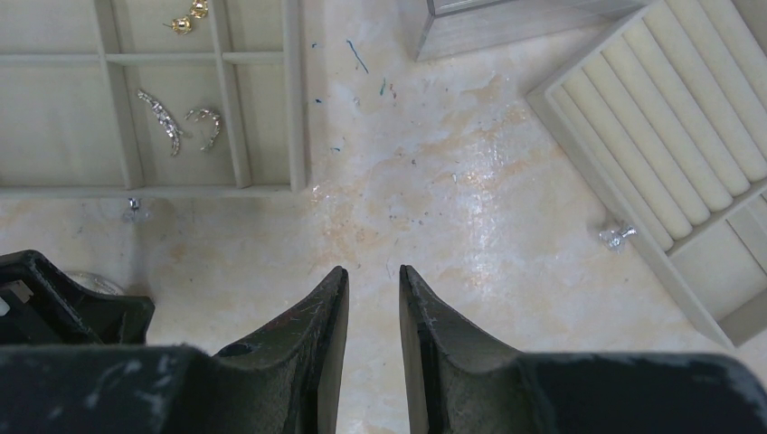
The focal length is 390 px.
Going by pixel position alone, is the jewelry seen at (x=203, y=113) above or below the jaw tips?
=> above
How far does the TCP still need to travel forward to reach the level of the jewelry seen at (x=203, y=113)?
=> about 14.3 cm
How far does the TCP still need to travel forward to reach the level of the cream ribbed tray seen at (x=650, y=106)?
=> about 13.4 cm
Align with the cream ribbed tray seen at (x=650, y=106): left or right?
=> right
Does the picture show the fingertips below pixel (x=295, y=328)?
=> no
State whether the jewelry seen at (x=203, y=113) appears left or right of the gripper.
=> left
